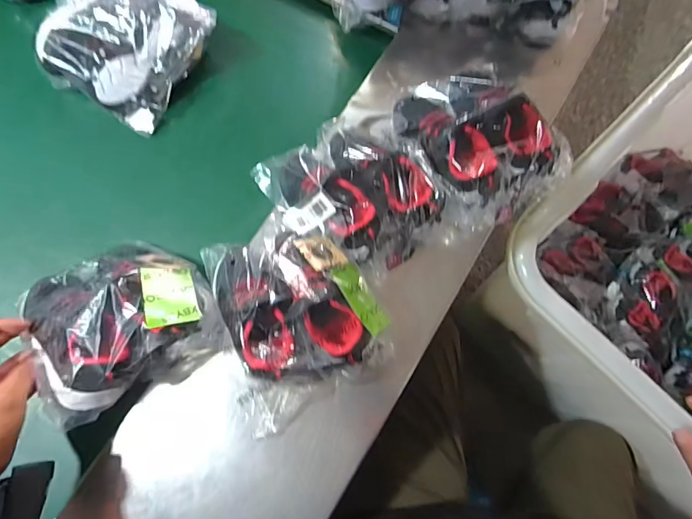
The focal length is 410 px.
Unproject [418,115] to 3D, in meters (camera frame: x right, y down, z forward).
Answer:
(0.087, -0.173, 0.494)

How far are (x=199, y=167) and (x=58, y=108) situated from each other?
0.235 m

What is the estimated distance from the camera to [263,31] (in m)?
0.637

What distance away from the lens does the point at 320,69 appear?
595 mm

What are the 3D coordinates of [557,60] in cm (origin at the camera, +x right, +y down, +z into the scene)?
(28.7, -27.0, 55.8)

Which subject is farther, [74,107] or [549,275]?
[549,275]

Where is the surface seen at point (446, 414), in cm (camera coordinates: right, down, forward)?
(14.9, 23.1, 61.1)

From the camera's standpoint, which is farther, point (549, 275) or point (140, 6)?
point (549, 275)

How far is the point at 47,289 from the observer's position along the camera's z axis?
450mm

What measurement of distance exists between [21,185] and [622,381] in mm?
857

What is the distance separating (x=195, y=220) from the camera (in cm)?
55.7

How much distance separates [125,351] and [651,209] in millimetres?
1069

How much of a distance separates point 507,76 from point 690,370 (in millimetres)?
795

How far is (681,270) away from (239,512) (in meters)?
1.037

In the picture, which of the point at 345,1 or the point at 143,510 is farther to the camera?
the point at 345,1

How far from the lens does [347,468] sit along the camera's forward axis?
438 mm

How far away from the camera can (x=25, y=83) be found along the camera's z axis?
1.997ft

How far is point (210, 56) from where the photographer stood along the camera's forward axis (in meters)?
0.597

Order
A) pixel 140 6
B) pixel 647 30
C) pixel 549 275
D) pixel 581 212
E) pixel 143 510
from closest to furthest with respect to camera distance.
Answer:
pixel 143 510, pixel 140 6, pixel 549 275, pixel 581 212, pixel 647 30

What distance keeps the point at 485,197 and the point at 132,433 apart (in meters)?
0.468

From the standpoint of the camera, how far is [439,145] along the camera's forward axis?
46.2 cm

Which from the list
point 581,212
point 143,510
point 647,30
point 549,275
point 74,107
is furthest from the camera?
point 647,30

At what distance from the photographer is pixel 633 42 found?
1.350 meters
